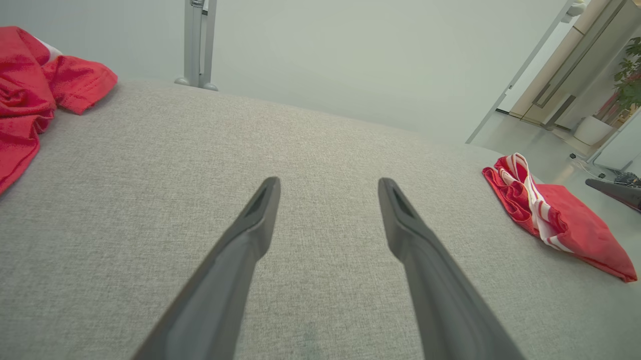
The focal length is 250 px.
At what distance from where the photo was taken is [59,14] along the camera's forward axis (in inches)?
18.88

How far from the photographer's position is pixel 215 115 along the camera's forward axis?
29.4 cm

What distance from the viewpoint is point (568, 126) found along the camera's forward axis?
3134 millimetres

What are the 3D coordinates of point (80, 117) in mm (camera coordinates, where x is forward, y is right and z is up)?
(221, -231, 51)

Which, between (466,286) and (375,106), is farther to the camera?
(375,106)

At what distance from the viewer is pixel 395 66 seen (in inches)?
27.45

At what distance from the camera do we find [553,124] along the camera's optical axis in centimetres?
310.2

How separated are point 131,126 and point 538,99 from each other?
3.91m

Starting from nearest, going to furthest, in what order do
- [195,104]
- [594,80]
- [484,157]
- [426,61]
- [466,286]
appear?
[466,286] < [195,104] < [484,157] < [426,61] < [594,80]

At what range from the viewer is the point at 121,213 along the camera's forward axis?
0.16 m

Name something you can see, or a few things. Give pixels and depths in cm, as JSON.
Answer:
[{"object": "pale wall", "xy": [351, 60], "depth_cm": 66.9}]

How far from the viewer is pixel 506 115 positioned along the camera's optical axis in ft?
9.85

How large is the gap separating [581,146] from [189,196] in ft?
14.07

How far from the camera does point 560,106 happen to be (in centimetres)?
293.4

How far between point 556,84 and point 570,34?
0.54 m

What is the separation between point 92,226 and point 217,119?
170 mm

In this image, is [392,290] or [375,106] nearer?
[392,290]

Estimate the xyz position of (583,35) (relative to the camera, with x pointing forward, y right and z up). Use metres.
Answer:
(2.494, 2.853, 1.488)
